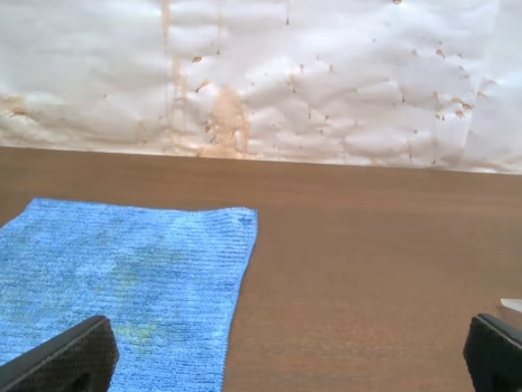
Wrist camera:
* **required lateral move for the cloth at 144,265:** Left.
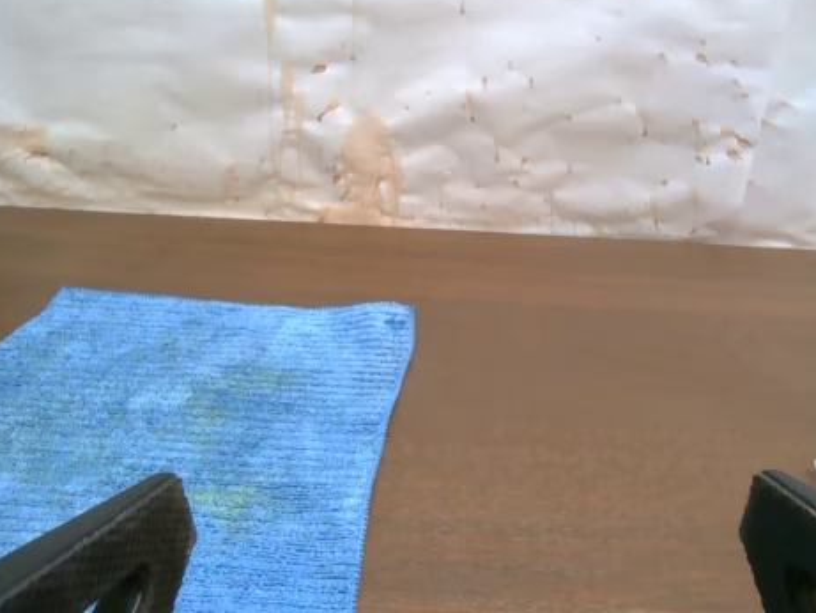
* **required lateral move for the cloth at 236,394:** Left.
